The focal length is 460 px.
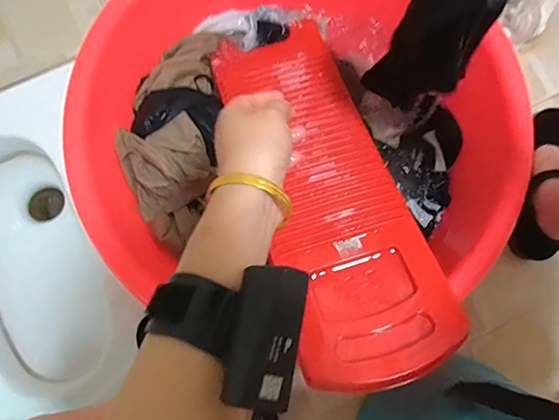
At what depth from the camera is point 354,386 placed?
1.610 feet

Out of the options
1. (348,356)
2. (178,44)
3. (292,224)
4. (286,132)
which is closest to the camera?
(286,132)

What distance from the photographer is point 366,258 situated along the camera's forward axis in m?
0.551

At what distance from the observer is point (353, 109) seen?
670 mm

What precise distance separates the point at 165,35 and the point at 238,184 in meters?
0.511

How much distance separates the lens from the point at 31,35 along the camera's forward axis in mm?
812

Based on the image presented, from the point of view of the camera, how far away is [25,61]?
80.5 centimetres

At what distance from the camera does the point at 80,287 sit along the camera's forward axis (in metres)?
0.975

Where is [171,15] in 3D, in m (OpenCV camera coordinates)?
(-0.163, -0.294, 0.691)

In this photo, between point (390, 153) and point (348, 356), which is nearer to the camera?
point (348, 356)

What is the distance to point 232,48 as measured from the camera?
0.750m

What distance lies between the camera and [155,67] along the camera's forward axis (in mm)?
692

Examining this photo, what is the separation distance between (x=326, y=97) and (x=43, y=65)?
50.7 centimetres

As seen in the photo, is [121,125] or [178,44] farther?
[178,44]

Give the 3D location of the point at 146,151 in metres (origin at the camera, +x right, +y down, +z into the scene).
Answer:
(-0.188, -0.082, 0.647)

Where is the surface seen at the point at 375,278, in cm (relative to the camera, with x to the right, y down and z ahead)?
(11.3, 8.1, 53.8)

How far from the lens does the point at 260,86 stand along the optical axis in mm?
718

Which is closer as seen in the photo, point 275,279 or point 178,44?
point 275,279

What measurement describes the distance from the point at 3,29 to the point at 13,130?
0.190 meters

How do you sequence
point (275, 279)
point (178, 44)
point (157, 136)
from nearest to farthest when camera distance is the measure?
point (275, 279) → point (157, 136) → point (178, 44)

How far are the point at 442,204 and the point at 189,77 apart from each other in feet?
1.418

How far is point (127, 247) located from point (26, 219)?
500 millimetres

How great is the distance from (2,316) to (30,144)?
0.304 metres
